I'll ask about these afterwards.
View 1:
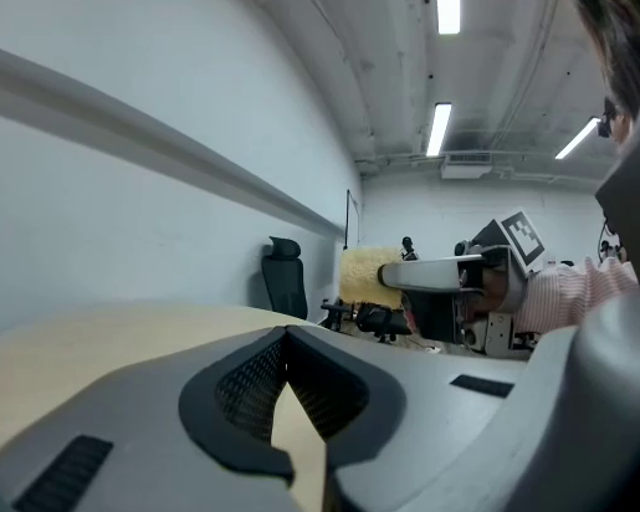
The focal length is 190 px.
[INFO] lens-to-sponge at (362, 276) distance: 0.21 meters.
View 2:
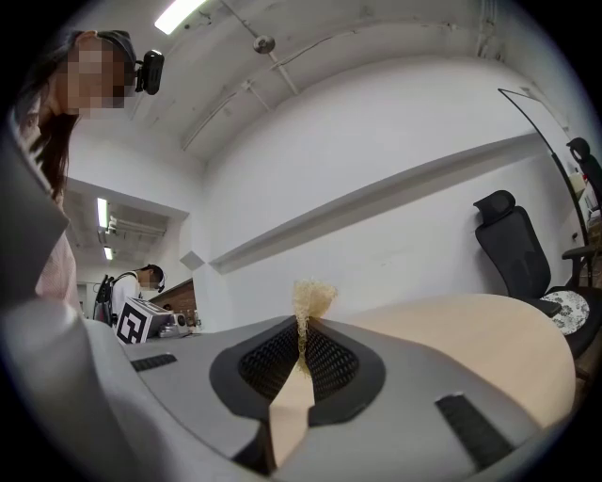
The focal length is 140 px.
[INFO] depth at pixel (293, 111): 1.14 meters.
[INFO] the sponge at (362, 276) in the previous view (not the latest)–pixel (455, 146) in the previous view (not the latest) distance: 4.03 meters.
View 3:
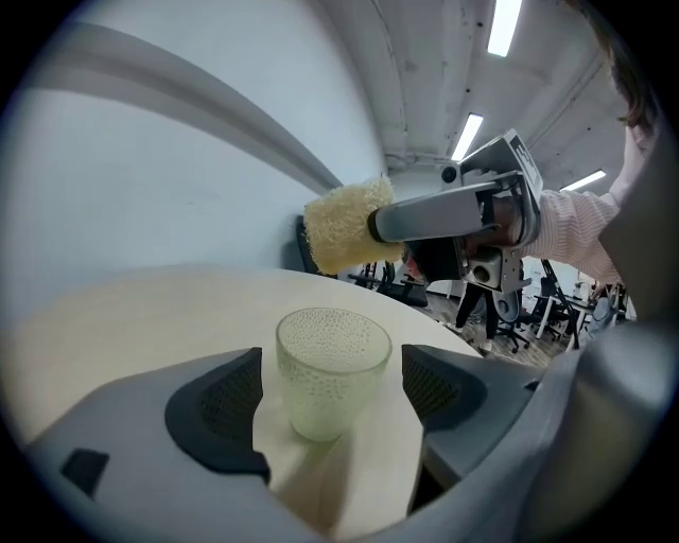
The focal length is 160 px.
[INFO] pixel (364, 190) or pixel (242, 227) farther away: Pixel (242, 227).
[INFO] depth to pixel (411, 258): 0.14 meters.
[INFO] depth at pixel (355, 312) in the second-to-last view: 0.81 meters.
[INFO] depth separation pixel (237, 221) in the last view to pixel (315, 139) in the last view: 0.17 meters.
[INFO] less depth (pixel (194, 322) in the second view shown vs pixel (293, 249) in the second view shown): Pixel (293, 249) in the second view shown.
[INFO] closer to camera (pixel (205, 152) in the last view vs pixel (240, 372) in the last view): Pixel (240, 372) in the last view.
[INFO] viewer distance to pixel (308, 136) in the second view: 1.00 meters.
